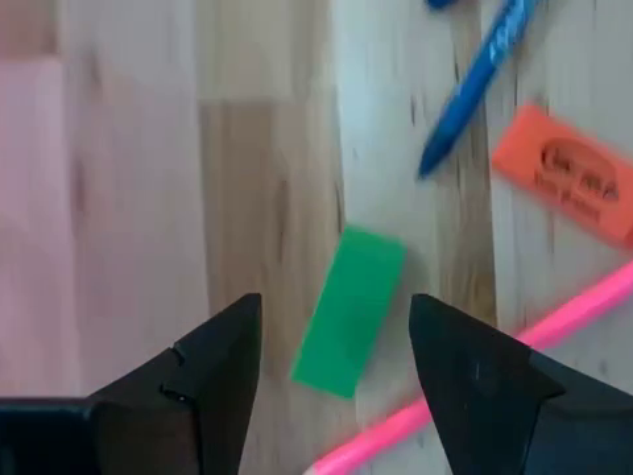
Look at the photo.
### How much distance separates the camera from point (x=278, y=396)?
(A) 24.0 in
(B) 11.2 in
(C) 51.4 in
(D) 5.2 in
(D) 5.2 in

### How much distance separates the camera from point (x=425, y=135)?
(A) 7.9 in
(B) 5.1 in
(B) 5.1 in

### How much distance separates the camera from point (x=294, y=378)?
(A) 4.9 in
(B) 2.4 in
(A) 4.9 in

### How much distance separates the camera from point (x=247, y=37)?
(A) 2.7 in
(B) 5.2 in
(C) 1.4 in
(B) 5.2 in

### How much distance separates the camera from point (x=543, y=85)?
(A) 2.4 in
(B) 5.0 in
(B) 5.0 in

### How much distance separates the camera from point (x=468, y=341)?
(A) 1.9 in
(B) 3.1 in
(B) 3.1 in

